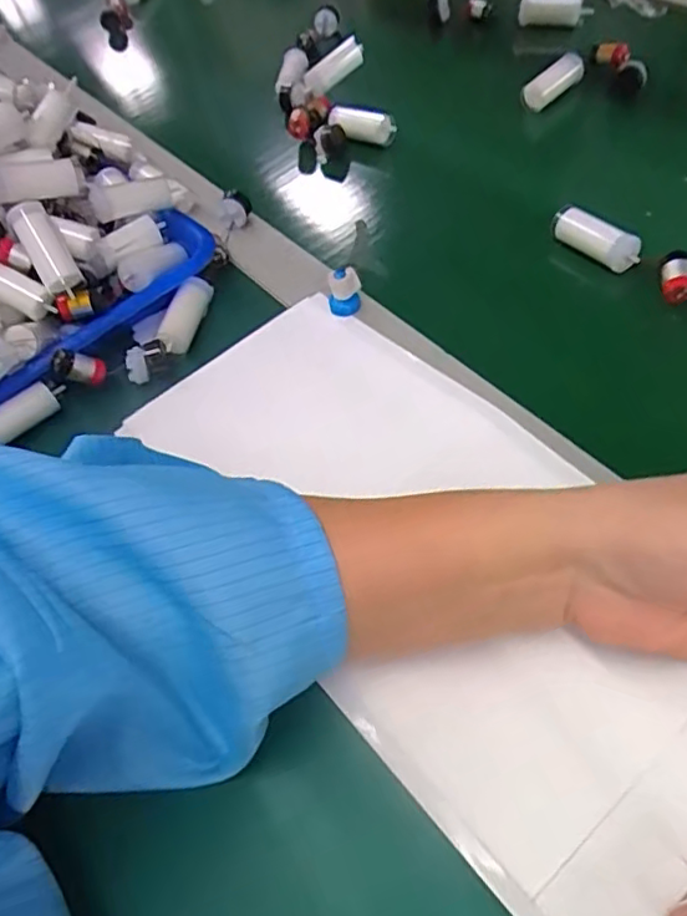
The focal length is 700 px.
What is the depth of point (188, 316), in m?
0.422
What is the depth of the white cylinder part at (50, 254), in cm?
39.8
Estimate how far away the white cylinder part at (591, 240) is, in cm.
42.0
